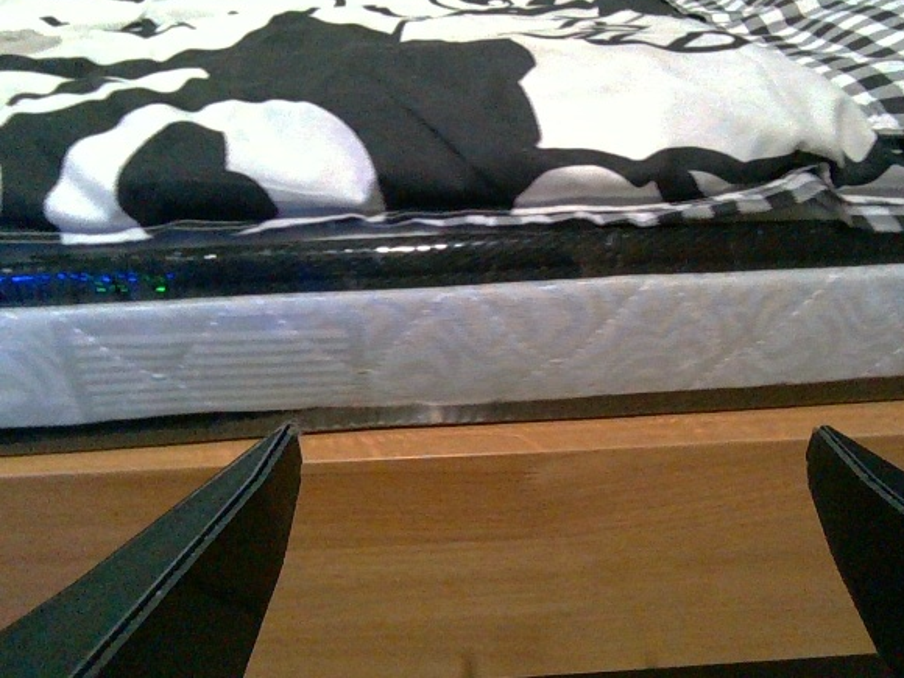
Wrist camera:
1. Whether the black-and-white duvet located at 226,94 is to the gripper's right. Answer yes or no.
No
2. how far is the black-and-white duvet located at 226,94 in front of gripper along the direction its pointing
No need to be exact. Tell me briefly.
19cm along the approach axis.
